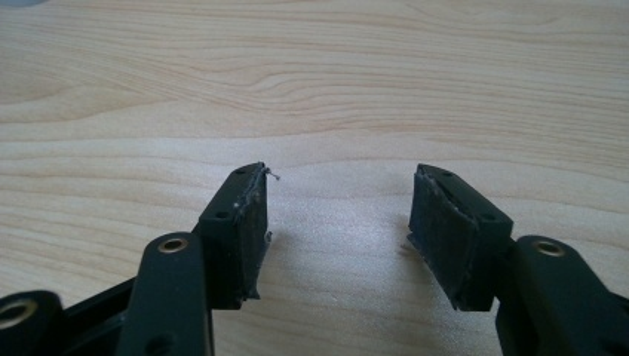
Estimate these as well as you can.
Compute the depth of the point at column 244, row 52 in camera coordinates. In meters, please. ~0.167 m
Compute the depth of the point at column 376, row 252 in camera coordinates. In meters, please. ~0.108 m
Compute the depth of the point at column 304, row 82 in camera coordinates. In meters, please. ~0.153 m
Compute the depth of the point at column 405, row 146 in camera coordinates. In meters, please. ~0.130 m
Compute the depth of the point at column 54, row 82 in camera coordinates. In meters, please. ~0.165 m
